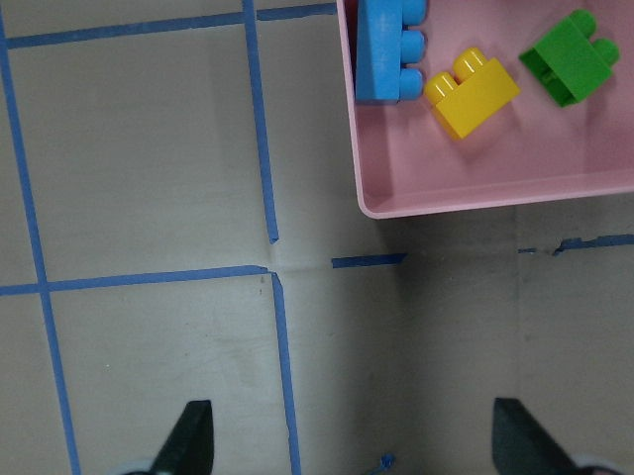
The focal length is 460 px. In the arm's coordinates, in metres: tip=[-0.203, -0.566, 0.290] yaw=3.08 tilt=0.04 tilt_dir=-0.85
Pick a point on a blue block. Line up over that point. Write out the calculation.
Blue block: pixel (386, 47)
Spot straight below the gripper: (342, 271)
Gap right in the image ≈ 0.041 m
Gap up in the image ≈ 0.199 m
Image right, in the arm's axes = (cos(yaw), sin(yaw)) = (cos(3.08), sin(3.08)) = (-0.998, 0.062)
Image up, in the arm's axes = (-sin(yaw), cos(yaw)) = (-0.062, -0.998)
Move = gap right * image right + gap up * image up = 0.041 * (-0.998, 0.062) + 0.199 * (-0.062, -0.998) = (-0.053, -0.196) m
Target = tip + move = (-0.203, -0.566) + (-0.053, -0.196) = (-0.256, -0.762) m
Distance to move = sqrt((-0.053)^2 + (-0.196)^2) = 0.203 m
Lined up before the move (within 0.02 m)? 0.203 >= 0.02, so no
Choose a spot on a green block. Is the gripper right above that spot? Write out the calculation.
Green block: pixel (571, 66)
Spot straight below the gripper: (342, 271)
Gap right in the image ≈ 0.194 m
Gap up in the image ≈ 0.178 m
Image right, in the arm's axes = (cos(yaw), sin(yaw)) = (cos(3.08), sin(3.08)) = (-0.998, 0.062)
Image up, in the arm's axes = (-sin(yaw), cos(yaw)) = (-0.062, -0.998)
Move = gap right * image right + gap up * image up = 0.194 * (-0.998, 0.062) + 0.178 * (-0.062, -0.998) = (-0.205, -0.166) m
Target = tip + move = (-0.203, -0.566) + (-0.205, -0.166) = (-0.408, -0.732) m
Distance to move = sqrt((-0.205)^2 + (-0.166)^2) = 0.264 m
Lined up (within 0.02 m)? 0.264 >= 0.02, so no
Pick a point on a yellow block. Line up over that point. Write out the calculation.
Yellow block: pixel (466, 99)
Spot straight below the gripper: (342, 271)
Gap right in the image ≈ 0.108 m
Gap up in the image ≈ 0.155 m
Image right, in the arm's axes = (cos(yaw), sin(yaw)) = (cos(3.08), sin(3.08)) = (-0.998, 0.062)
Image up, in the arm's axes = (-sin(yaw), cos(yaw)) = (-0.062, -0.998)
Move = gap right * image right + gap up * image up = 0.108 * (-0.998, 0.062) + 0.155 * (-0.062, -0.998) = (-0.117, -0.148) m
Target = tip + move = (-0.203, -0.566) + (-0.117, -0.148) = (-0.320, -0.714) m
Distance to move = sqrt((-0.117)^2 + (-0.148)^2) = 0.189 m
Lined up before the move (within 0.02 m)? 0.189 >= 0.02, so no
